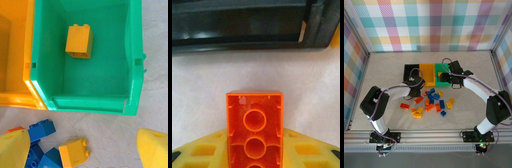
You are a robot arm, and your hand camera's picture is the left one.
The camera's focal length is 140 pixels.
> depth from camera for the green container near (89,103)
About 17.5 centimeters.
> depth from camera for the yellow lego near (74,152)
About 19.3 centimeters.
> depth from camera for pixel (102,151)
About 20.6 centimeters.
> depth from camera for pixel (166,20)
About 19.8 centimeters.
